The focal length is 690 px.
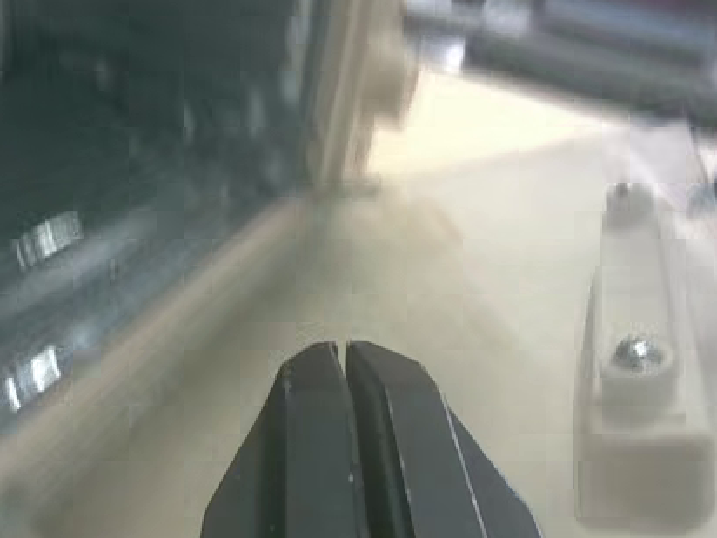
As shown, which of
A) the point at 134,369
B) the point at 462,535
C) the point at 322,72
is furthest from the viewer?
the point at 322,72

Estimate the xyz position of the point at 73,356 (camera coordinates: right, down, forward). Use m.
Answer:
(-0.074, 0.023, 0.172)

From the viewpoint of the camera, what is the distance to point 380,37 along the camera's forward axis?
293mm

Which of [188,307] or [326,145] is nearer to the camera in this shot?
[188,307]

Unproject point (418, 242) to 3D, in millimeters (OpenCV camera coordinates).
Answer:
(29, -12, 349)

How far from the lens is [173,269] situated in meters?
0.223

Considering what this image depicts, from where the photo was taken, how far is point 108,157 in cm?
30.5

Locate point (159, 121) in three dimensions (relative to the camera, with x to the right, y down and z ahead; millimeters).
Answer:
(-99, -73, 338)

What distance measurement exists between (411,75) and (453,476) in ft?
0.891

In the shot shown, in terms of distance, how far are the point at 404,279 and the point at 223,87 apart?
0.122 meters

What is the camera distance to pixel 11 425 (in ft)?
0.478

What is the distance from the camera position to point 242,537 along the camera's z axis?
0.061 metres

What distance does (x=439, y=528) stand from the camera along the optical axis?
6.2 centimetres

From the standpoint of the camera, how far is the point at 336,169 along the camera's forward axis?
31.8 centimetres

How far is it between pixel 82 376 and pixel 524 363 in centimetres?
17.9

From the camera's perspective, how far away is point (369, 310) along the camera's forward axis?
0.290 meters

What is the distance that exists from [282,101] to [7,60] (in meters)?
0.162

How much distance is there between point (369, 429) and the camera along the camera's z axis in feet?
0.242

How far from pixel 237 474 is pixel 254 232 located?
206 mm

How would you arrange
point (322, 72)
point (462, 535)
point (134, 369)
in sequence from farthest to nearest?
point (322, 72) > point (134, 369) > point (462, 535)

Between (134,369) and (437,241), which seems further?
(437,241)

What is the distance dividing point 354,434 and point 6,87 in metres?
0.345

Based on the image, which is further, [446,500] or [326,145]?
[326,145]
